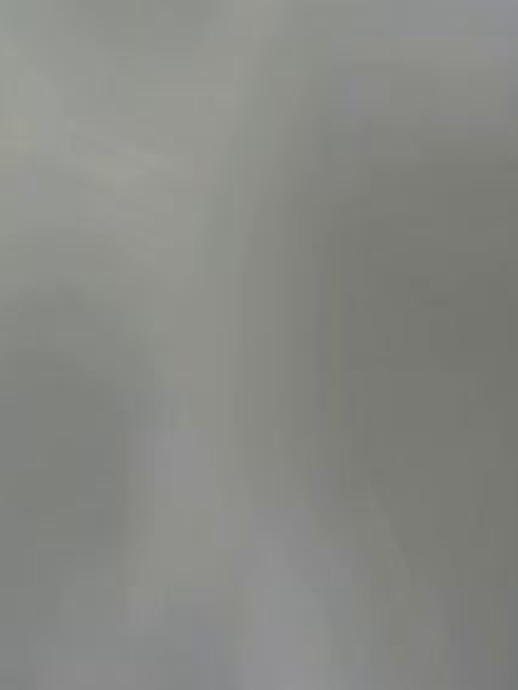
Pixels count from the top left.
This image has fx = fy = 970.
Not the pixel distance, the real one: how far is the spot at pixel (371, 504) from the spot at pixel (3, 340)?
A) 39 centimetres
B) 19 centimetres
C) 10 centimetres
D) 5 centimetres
B)
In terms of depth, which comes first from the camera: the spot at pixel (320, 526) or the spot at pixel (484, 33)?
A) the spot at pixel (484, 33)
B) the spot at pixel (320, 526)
B)
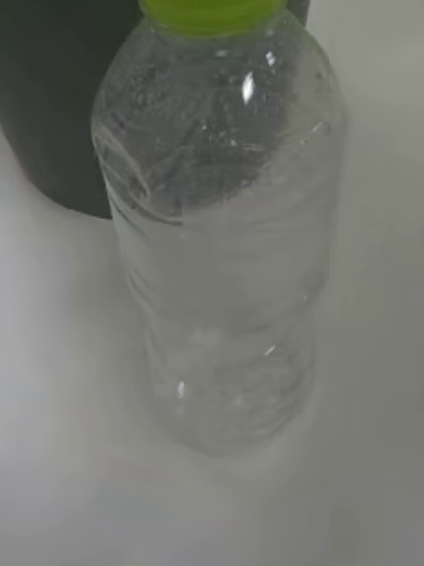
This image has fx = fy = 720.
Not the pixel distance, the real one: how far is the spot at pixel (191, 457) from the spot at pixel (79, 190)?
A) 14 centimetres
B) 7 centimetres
A)
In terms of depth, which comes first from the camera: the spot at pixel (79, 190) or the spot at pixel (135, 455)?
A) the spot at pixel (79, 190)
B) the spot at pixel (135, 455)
B)
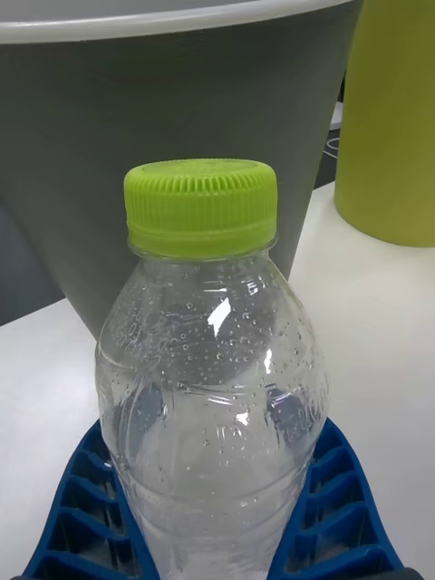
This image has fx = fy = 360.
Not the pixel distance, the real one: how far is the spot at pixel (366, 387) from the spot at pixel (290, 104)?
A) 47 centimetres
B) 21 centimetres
B)
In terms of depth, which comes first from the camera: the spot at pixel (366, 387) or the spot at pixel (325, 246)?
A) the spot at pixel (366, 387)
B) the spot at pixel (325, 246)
A)
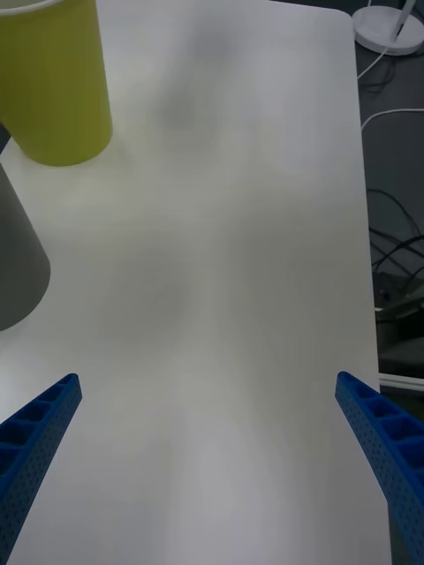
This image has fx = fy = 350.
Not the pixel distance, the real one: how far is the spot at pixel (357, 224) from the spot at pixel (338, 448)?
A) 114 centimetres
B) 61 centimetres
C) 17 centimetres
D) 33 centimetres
D)
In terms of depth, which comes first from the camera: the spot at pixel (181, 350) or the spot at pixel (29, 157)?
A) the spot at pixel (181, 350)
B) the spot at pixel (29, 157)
A)
